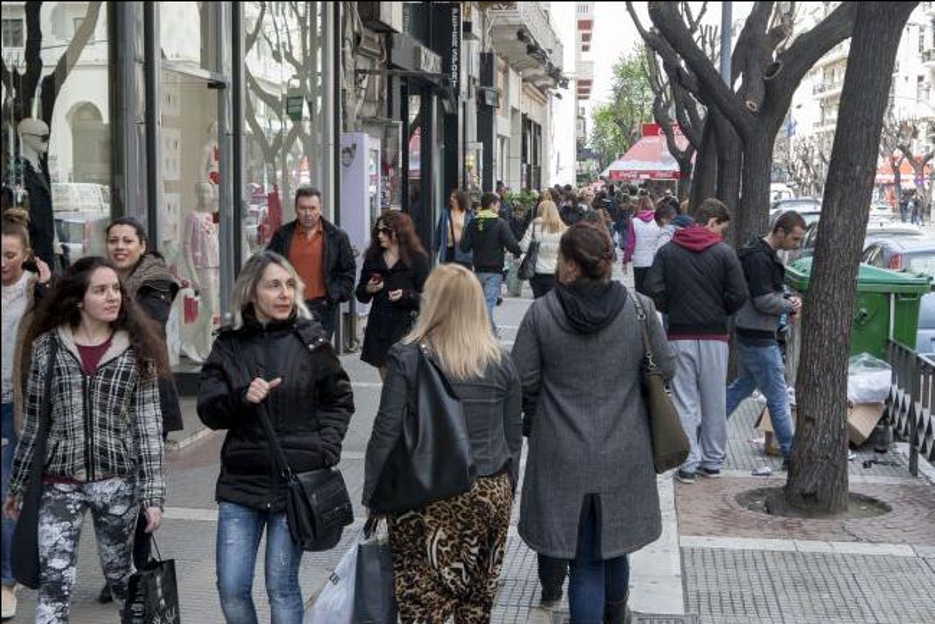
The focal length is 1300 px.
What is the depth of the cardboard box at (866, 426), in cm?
939.8
